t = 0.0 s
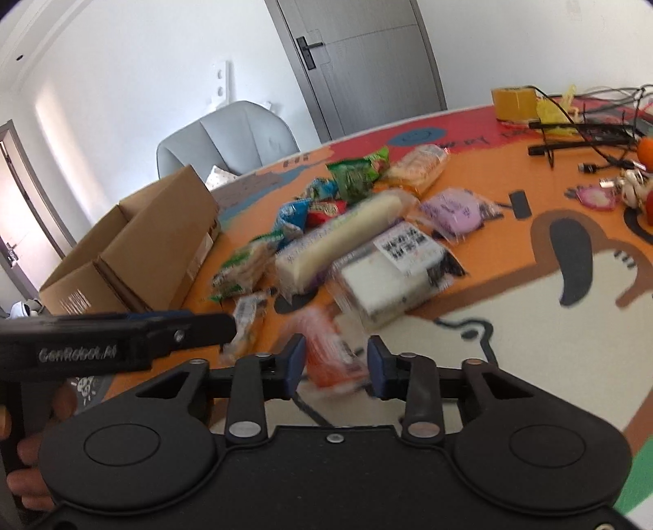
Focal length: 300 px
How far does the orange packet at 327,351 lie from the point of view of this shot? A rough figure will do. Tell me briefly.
About 0.14 m from the camera.
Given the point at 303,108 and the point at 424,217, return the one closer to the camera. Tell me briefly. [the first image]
The point at 424,217 is closer to the camera.
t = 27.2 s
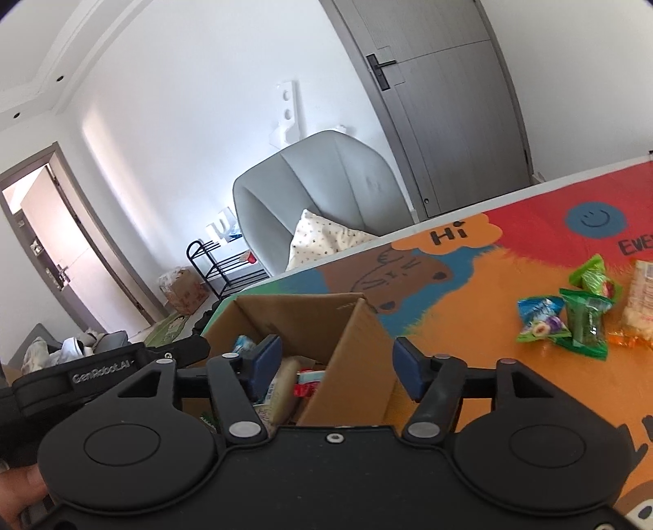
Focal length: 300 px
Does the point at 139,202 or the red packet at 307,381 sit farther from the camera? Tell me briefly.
The more distant is the point at 139,202.
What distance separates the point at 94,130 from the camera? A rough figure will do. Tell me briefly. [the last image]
Maybe 1.76 m.
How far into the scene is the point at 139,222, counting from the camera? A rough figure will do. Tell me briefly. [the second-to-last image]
Depth: 0.23 m.
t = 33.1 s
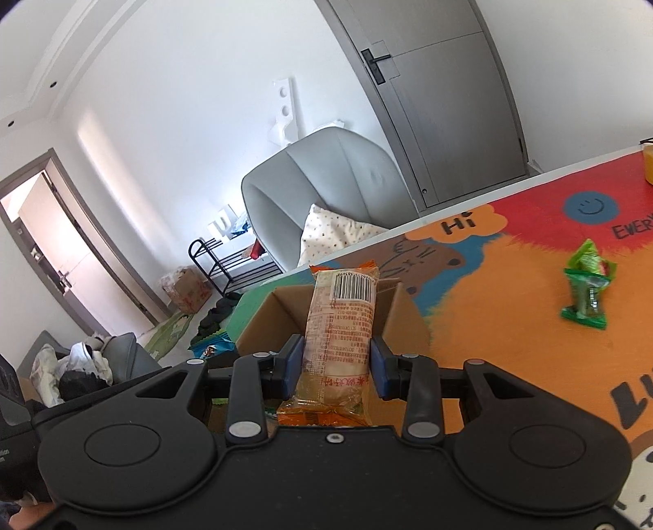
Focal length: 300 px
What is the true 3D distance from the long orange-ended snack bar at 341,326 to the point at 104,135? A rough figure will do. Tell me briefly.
Straight line: 2.71 m.
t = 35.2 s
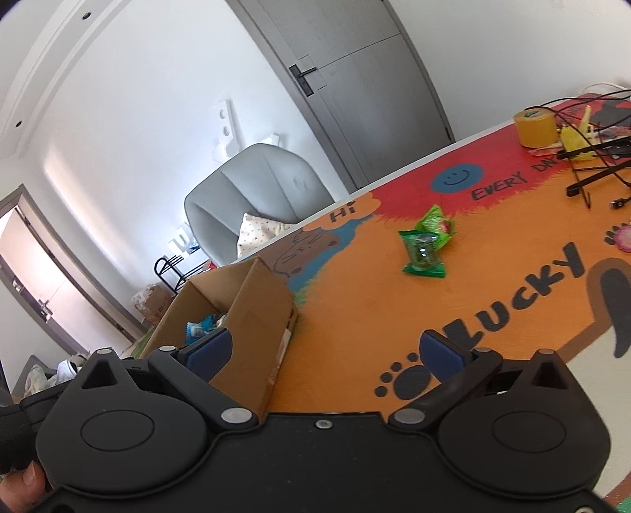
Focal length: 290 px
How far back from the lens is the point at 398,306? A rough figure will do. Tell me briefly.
The camera is 0.32 m from the point at 398,306.
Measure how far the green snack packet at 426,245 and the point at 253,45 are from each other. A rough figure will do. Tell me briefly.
It's about 1.84 m.
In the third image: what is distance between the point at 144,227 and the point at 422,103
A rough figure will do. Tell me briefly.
The distance is about 2.39 m.
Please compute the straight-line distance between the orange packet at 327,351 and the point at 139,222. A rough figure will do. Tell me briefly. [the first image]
My estimate is 0.21 m.
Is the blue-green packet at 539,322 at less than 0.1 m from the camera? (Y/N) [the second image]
N.
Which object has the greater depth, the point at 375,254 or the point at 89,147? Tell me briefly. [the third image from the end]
The point at 89,147 lies farther out.
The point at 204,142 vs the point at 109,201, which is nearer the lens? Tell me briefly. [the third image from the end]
I'd say the point at 204,142.
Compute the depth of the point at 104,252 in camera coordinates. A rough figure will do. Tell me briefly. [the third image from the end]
Looks like 2.18 m.
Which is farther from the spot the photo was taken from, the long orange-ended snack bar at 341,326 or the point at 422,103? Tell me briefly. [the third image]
The point at 422,103.
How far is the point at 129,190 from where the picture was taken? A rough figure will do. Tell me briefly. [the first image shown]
That's 1.99 m.
